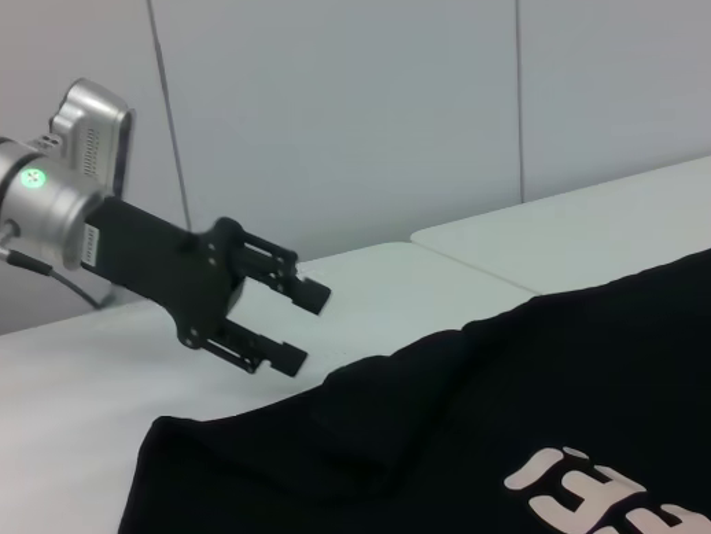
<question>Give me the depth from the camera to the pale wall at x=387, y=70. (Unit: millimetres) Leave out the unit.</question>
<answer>882</answer>
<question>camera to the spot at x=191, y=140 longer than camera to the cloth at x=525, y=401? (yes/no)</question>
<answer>yes</answer>
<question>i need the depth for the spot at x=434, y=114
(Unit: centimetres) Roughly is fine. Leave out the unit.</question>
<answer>92</answer>
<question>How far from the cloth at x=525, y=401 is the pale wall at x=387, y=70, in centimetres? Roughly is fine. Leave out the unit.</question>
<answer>48</answer>
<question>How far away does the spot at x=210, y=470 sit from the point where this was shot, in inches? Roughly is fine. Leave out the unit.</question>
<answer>18</answer>
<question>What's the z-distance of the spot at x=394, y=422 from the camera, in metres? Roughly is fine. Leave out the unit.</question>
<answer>0.50</answer>
